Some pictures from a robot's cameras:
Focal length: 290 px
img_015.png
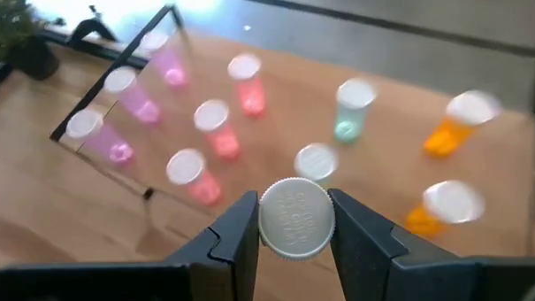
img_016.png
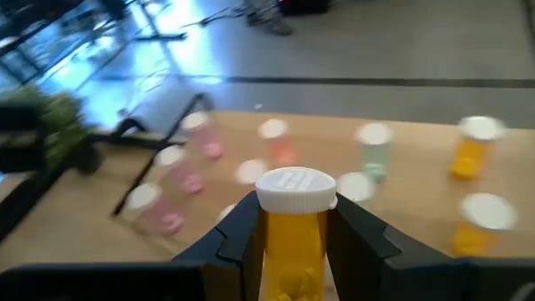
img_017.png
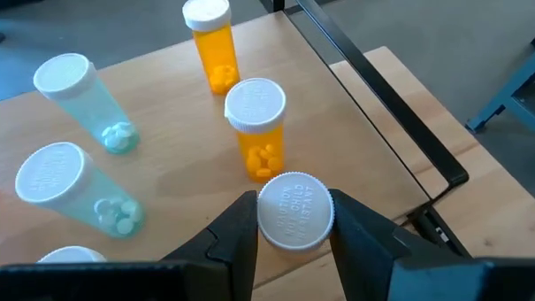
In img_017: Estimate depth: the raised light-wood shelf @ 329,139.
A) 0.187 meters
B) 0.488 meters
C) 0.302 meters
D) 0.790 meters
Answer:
A)
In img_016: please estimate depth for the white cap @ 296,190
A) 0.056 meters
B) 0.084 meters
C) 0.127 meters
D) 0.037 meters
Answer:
B)
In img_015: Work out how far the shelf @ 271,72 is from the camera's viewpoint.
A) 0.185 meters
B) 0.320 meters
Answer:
B)
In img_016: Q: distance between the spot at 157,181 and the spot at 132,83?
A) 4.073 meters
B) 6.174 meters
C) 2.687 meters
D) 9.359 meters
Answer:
C)
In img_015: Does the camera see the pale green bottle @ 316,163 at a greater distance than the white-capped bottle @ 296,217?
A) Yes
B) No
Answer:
A)
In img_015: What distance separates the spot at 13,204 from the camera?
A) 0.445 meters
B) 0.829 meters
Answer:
A)
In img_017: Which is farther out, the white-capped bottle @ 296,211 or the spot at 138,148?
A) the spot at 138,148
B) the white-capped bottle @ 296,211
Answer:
A)
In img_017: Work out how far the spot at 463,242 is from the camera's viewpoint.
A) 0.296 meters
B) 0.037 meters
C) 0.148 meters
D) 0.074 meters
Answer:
A)
